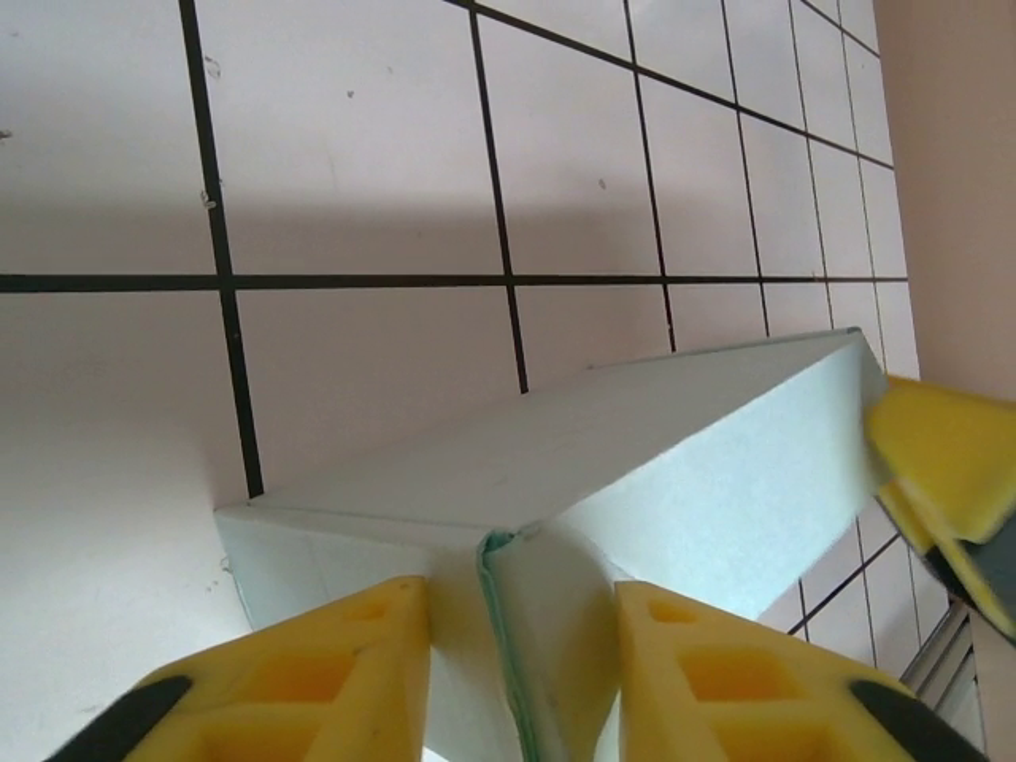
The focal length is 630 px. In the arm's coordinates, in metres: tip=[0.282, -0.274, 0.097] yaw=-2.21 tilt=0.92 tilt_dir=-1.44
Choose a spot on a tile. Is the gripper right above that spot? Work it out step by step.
Tile: pixel (357, 91)
Where the gripper would land: (514, 613)
Gap right in the picture ≈ 0.021 m, ignoring height (the point only appears left of the landing spot because of the viewpoint)
Gap up in the picture ≈ 0.134 m
Picture right, in the arm's axes = (cos(yaw), sin(yaw)) = (cos(-2.21), sin(-2.21)) = (-0.597, -0.803)
Picture up, in the arm's axes = (-sin(yaw), cos(yaw)) = (0.803, -0.597)
Move = gap right × picture right + gap up × picture up = 0.021 × (-0.597, -0.803) + 0.134 × (0.803, -0.597) = (0.095, -0.097) m
Goal = tip + move = (0.282, -0.274) + (0.095, -0.097) = (0.377, -0.371) m
Distance to move = √(0.095² + (-0.097)²) = 0.136 m
Lined up (within 0.02 m)? 0.136 ≥ 0.02, so no
